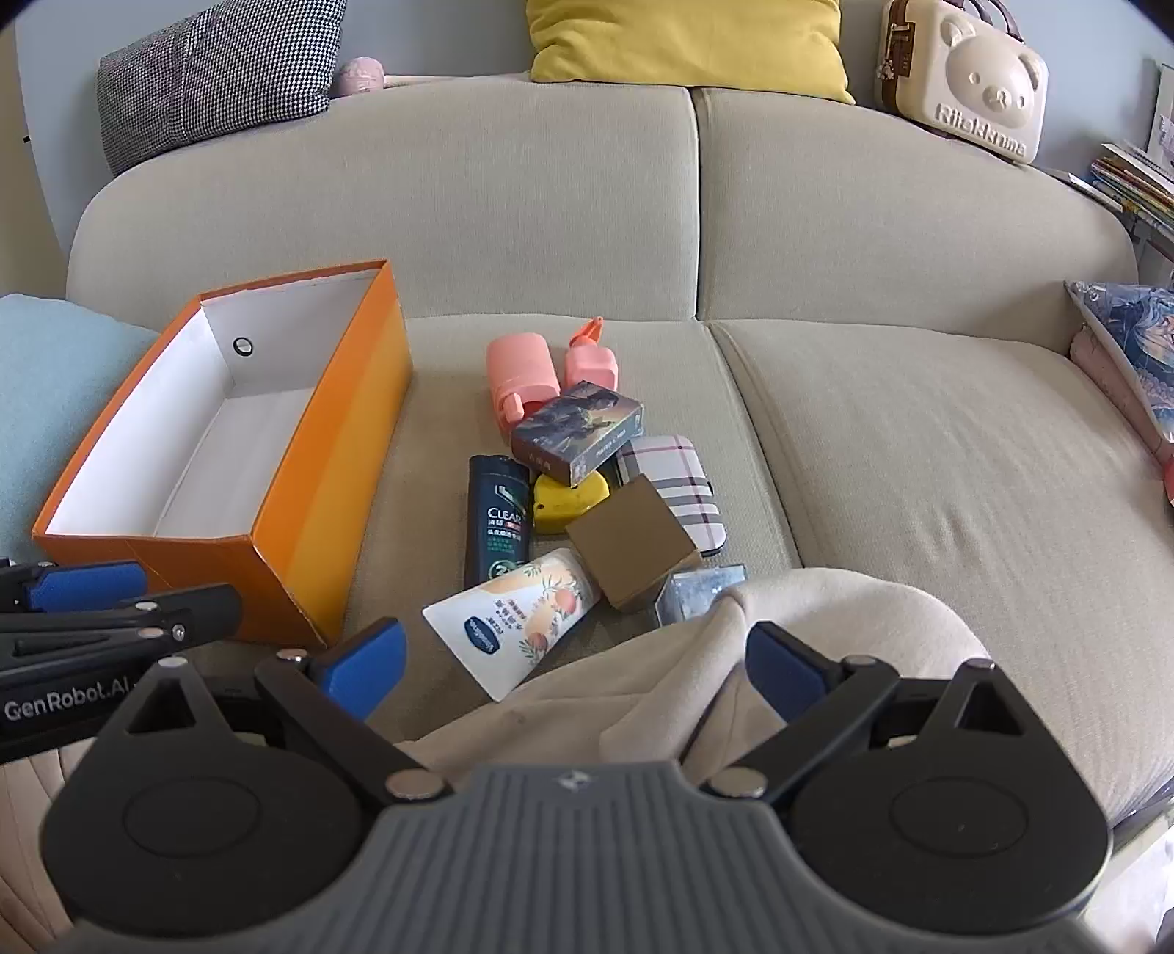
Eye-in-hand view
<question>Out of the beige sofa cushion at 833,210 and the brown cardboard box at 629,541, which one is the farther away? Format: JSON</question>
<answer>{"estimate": "beige sofa cushion"}</answer>
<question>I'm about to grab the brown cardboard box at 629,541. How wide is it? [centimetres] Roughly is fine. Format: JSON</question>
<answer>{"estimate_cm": 6}</answer>
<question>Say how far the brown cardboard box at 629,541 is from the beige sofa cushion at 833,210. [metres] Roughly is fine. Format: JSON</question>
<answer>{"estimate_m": 0.44}</answer>
